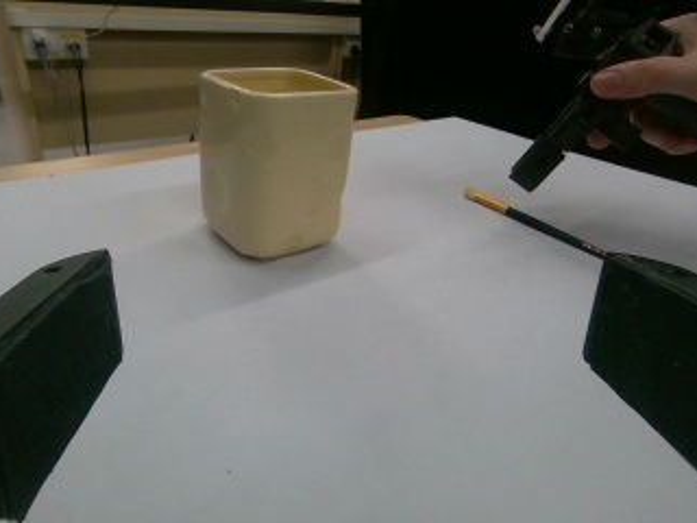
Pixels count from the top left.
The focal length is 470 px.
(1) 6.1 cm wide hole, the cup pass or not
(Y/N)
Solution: N
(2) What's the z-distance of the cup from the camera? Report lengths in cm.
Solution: 28.3 cm
